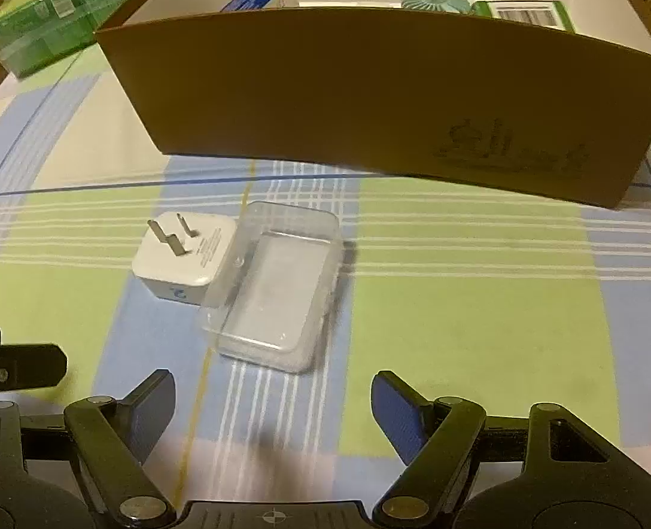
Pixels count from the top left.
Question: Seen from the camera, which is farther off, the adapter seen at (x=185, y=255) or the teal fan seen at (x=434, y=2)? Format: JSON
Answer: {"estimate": "teal fan"}

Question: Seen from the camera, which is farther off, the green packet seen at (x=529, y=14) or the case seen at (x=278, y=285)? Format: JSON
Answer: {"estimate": "case"}

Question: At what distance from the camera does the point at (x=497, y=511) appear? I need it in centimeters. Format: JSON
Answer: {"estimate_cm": 6}

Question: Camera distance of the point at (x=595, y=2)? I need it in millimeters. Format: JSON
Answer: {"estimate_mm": 271}

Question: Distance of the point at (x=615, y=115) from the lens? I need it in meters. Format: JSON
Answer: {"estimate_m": 0.19}

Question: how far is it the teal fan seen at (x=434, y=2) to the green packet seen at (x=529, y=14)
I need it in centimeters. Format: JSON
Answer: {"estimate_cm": 18}

